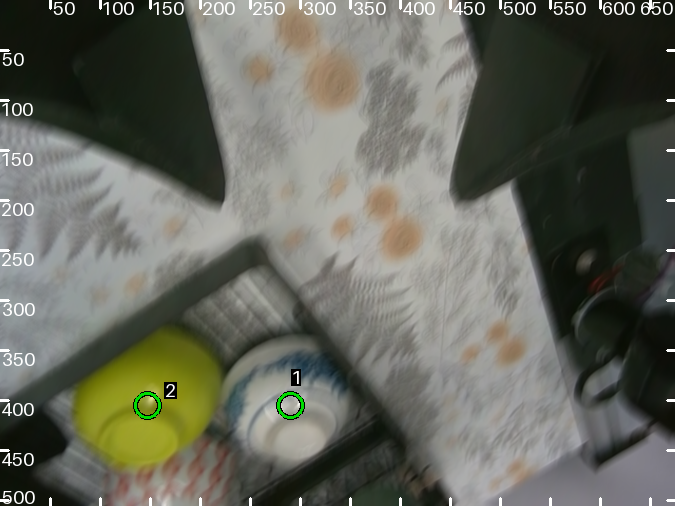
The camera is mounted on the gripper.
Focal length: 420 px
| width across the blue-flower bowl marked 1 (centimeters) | 9.5 |
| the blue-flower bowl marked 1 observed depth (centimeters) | 32.2 |
